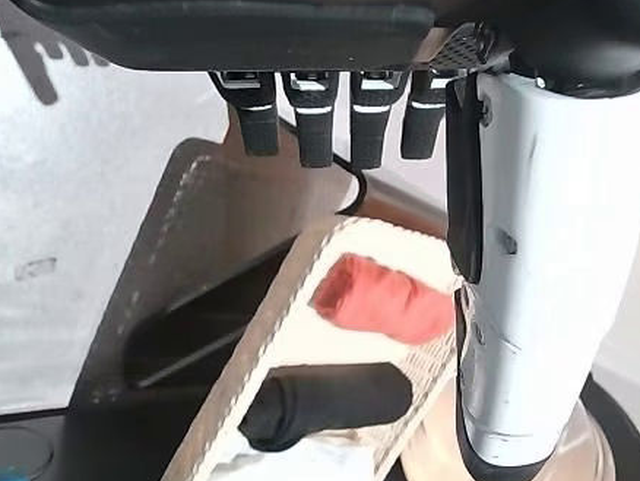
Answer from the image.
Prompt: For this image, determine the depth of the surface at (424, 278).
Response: 18.3in

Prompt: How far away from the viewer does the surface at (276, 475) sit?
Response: 19.5in

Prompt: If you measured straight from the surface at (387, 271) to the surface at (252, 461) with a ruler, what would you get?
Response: 8.6in

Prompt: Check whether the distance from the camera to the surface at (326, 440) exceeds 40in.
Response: no

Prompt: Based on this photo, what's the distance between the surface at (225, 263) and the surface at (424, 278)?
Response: 12.8in

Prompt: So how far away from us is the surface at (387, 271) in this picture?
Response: 16.6in

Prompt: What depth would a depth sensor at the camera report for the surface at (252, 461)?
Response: 18.4in

